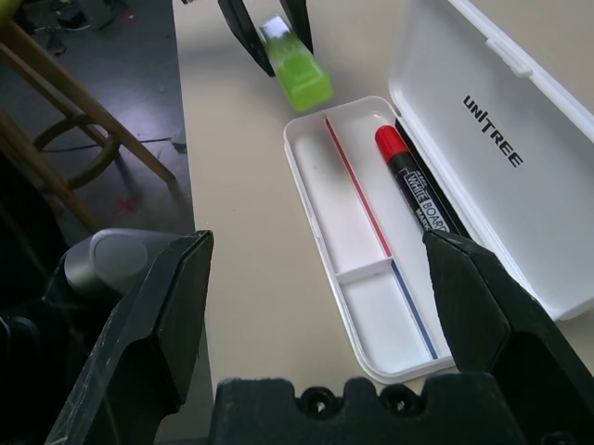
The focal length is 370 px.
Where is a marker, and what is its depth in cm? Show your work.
Pixel: (423, 203)
Edge pixels: (401, 190), (424, 176)
Apparent size = √((424 - 401)² + (190 - 176)²) = 27 px
Actual size ≈ 1.7 cm
Distance = focal length · actual size / apparent size = 370 · 1.7 / 27 = 23.3 cm
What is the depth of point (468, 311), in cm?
9.3
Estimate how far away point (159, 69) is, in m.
1.670
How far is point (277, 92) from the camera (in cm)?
33.1
